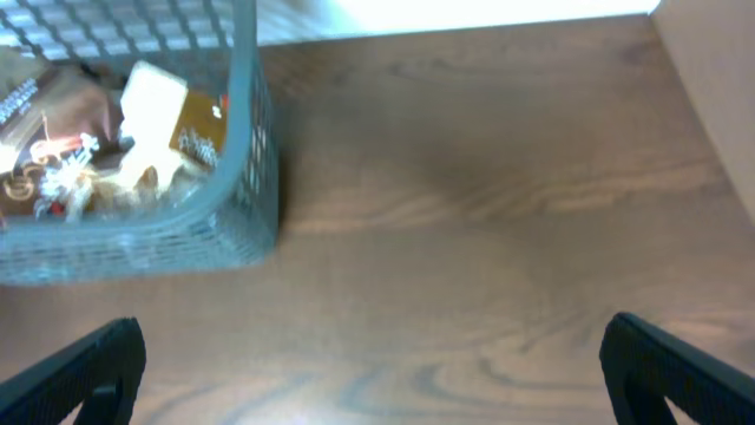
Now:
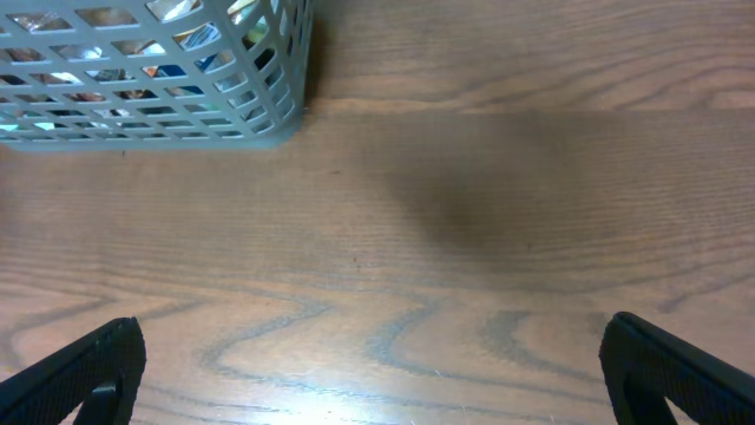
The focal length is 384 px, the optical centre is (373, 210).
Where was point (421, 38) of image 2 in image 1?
[360, 170]
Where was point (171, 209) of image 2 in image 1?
[186, 315]
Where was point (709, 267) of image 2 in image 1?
[554, 323]
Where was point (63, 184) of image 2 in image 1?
[94, 302]
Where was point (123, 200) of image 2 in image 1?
[146, 311]
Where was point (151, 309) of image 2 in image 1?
[178, 394]
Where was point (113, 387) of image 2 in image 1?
on the gripper
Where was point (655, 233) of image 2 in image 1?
[521, 303]
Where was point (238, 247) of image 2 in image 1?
[240, 340]
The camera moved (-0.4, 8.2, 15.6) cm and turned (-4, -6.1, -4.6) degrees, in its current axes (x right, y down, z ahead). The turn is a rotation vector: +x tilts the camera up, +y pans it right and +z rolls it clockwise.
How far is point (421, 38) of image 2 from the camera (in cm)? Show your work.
Match in image 1: (360, 170)
Lens distortion: small
Corrected for the turn = (360, 170) rotated by (4, 6.1, 4.6) degrees = (405, 143)
Disparity in y = 143 − 38 = 105 px
Pixels from centre = 143 − 210 = -67 px
Depth = (focal length × move down − pixels from centre × move ahead) / disparity = (384 × 8.2 − (-67) × 15.6) / 105 = (3148.8 − (-1045.2)) / 105 = 4194 / 105 = 39.9 cm
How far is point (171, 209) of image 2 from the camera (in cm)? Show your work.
Match in image 1: (186, 315)
Lens distortion: small
Corrected for the turn = (186, 315) rotated by (4, 6.1, 4.6) degrees = (230, 270)
Disparity in y = 270 − 209 = 61 px
Pixels from centre = 270 − 210 = 60 px
Depth = (focal length × move down − pixels from centre × move ahead) / disparity = (384 × 8.2 − 60 × 15.6) / 61 = (3148.8 − 936) / 61 = 2212.8 / 61 = 36.3 cm
